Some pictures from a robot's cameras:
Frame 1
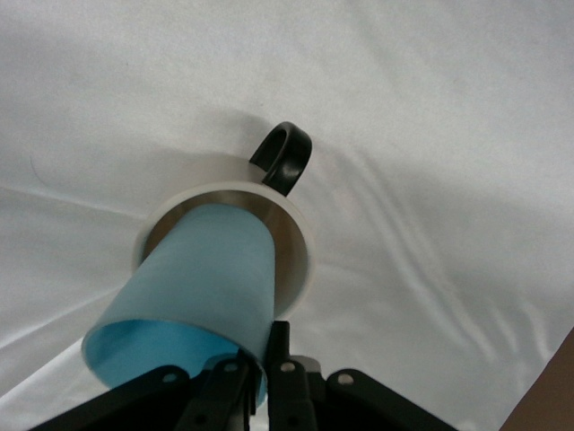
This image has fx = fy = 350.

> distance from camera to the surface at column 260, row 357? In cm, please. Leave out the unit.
12.6
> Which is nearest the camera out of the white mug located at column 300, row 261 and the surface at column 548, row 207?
white mug located at column 300, row 261
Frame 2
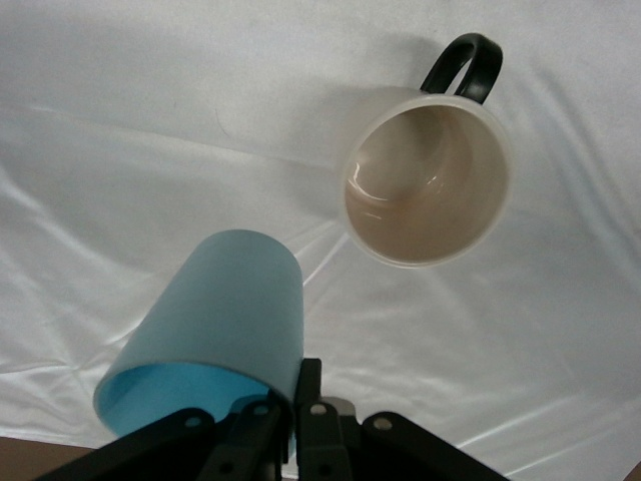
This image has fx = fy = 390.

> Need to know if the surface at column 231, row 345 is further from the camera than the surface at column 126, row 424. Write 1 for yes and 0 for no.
0
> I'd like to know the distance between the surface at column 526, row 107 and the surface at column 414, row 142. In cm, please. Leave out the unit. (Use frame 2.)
8.2
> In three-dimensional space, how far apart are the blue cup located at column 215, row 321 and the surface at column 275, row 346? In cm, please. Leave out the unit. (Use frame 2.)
2.2
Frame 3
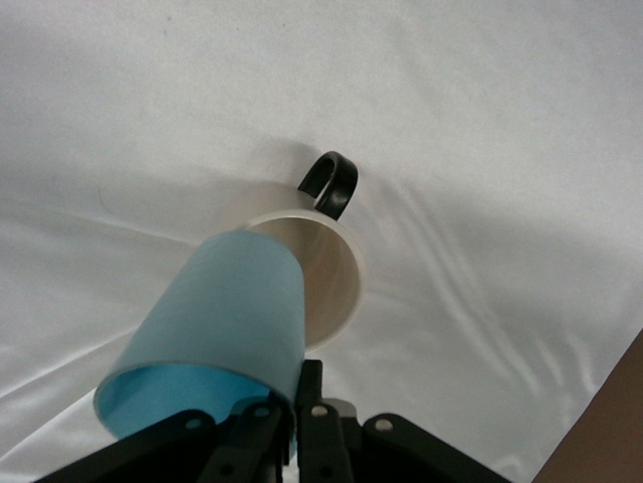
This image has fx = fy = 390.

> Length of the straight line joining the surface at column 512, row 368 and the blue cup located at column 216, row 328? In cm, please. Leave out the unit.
37.7
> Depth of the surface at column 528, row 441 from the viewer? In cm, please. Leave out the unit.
45.5
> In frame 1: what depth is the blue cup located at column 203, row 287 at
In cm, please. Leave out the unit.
12.9
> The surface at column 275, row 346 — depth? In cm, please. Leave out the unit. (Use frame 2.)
13.2
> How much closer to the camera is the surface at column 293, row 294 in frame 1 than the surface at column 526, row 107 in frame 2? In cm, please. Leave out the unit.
6.9
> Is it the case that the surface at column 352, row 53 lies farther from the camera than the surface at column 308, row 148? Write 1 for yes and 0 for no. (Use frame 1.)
1
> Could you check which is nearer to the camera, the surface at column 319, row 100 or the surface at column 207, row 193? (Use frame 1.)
surface at column 207, row 193
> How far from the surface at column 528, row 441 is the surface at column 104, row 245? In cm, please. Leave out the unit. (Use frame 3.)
49.4
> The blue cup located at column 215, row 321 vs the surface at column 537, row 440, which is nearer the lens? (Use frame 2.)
blue cup located at column 215, row 321
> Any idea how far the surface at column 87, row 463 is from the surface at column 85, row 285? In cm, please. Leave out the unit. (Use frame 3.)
22.4
